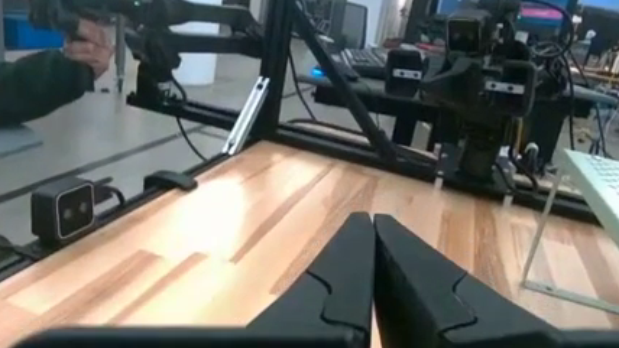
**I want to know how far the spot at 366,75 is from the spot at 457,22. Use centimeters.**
Estimated: 65.4 centimeters.

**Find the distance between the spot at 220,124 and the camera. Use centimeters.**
I'd say 83.6 centimeters.

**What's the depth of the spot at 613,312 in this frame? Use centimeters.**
It's 46.0 centimeters away.

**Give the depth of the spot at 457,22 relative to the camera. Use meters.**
About 0.557 meters.

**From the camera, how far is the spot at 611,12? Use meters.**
About 4.113 meters.

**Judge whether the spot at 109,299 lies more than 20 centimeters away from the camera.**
yes

